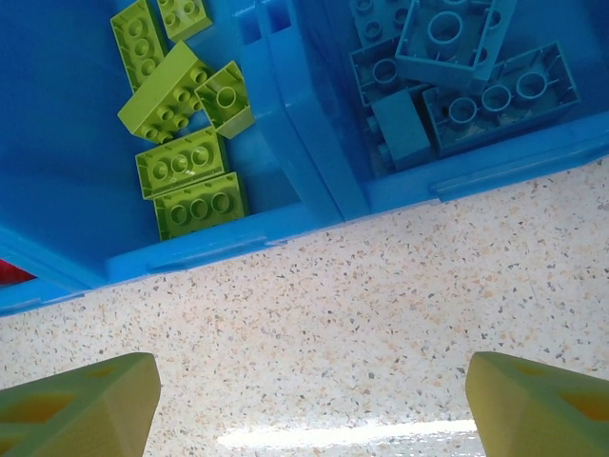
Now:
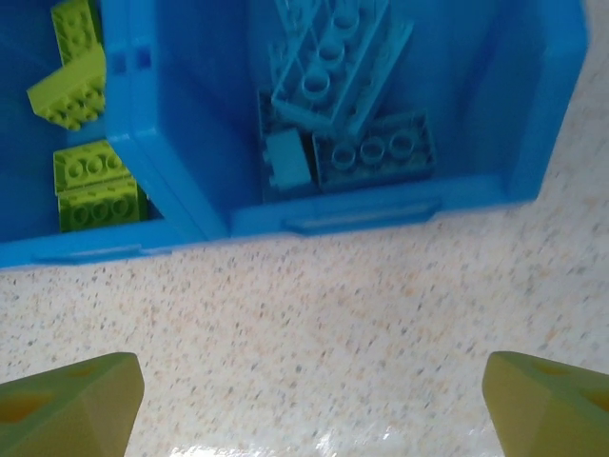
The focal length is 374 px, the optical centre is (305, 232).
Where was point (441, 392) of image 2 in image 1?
hidden
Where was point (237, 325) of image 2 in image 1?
[306, 335]
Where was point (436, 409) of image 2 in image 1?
hidden
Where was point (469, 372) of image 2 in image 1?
hidden
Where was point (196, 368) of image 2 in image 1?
[266, 377]
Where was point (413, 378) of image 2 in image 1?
hidden
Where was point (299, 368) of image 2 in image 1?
[371, 380]
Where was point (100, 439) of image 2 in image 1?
on the gripper
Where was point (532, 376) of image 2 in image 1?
on the gripper
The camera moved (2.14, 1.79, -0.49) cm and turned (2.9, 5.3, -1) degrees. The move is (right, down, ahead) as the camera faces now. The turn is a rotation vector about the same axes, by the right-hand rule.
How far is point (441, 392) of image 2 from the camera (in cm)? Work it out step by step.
In image 1: hidden, so can't triangulate
Depth ≈ 20.8 cm
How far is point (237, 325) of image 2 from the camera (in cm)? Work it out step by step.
In image 1: (306, 335)
Lens distortion: small
Without the rotation = (306, 335) rotated by (-2.9, -5.3, 1) degrees = (269, 356)
Shift in x = 269 − 237 = 32 px
Pixels from centre = 269 − 305 = -36 px
Depth = (focal length × move right − pixels from centre × move ahead) / shift = (374 × 2.14 − (-36) × (-0.49)) / 32 = (800.36 − 17.64) / 32 = 782.72 / 32 = 24.5 cm
